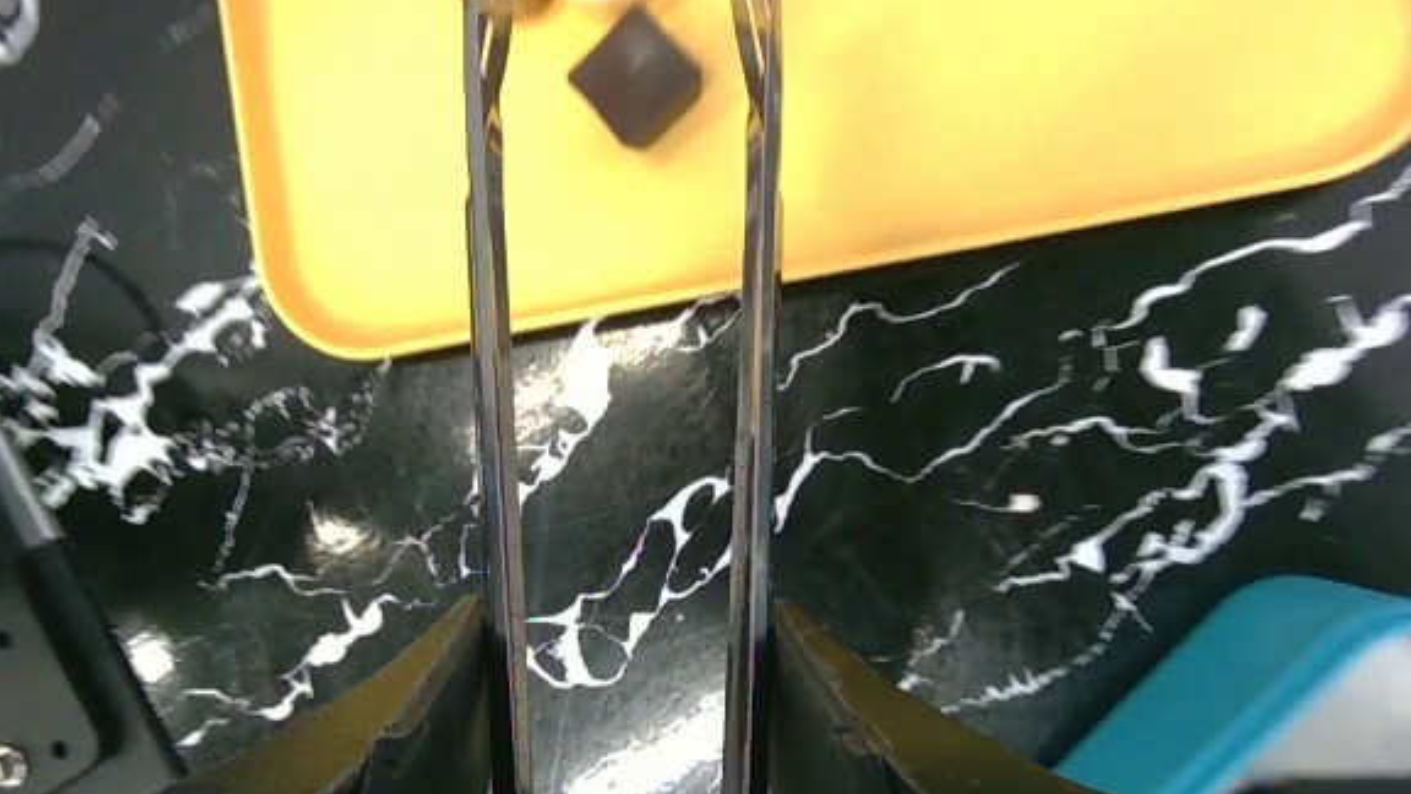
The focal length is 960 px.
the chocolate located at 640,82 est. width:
26 mm
